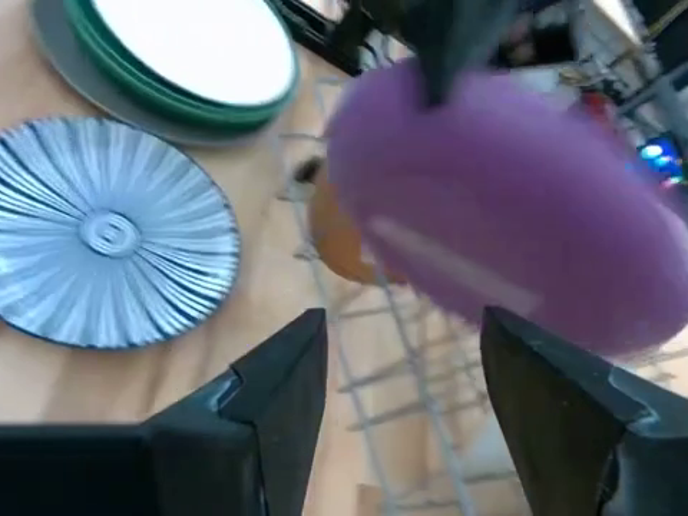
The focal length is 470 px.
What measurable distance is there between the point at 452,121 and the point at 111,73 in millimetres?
397

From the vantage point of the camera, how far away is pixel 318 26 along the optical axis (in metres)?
0.711

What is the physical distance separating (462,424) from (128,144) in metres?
0.460

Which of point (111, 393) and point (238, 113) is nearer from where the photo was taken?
point (111, 393)

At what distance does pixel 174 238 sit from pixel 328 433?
230 mm

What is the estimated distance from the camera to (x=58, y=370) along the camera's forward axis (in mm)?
341

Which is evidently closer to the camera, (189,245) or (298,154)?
(189,245)

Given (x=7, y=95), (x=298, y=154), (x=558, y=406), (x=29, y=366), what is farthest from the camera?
(x=298, y=154)

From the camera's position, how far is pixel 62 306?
1.155 ft

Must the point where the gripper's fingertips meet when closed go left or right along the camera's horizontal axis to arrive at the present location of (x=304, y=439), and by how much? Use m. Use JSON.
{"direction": "left", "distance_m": 0.021}

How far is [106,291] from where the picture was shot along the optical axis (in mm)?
375

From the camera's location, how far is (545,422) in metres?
0.076

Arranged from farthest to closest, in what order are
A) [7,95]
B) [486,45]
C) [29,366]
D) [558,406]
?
[7,95] > [29,366] > [486,45] > [558,406]

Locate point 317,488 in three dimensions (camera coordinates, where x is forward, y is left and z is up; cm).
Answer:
(40.9, 2.3, -20.3)

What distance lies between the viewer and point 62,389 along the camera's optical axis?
33.8 centimetres

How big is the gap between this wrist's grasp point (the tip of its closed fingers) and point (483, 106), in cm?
9.5

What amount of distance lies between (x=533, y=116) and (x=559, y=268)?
59mm

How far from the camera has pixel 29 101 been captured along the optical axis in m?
0.418

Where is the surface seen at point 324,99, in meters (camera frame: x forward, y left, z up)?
(0.656, 0.027, 0.223)

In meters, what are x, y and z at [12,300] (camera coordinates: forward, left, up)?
(0.336, 0.236, -0.030)

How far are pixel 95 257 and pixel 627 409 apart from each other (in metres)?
0.403

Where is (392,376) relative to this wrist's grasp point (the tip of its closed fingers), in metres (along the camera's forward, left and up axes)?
(0.399, -0.039, -0.111)

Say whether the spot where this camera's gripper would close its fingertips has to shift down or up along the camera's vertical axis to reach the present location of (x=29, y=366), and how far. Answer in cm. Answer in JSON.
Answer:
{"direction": "down", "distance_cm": 5.8}

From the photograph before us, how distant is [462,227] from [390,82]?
0.062 metres

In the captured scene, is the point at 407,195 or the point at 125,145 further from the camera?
the point at 125,145

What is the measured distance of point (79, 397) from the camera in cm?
34.2

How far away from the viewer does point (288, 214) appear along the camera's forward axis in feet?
1.730
